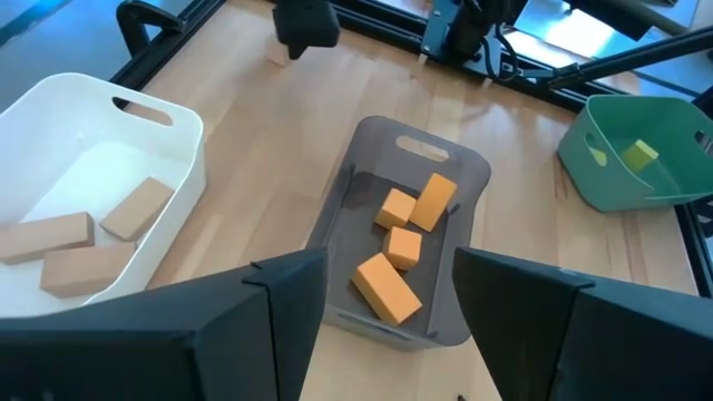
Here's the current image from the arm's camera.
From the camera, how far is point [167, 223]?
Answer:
0.310m
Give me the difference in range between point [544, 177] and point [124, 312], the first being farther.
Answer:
0.450m
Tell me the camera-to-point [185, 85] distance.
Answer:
0.455m
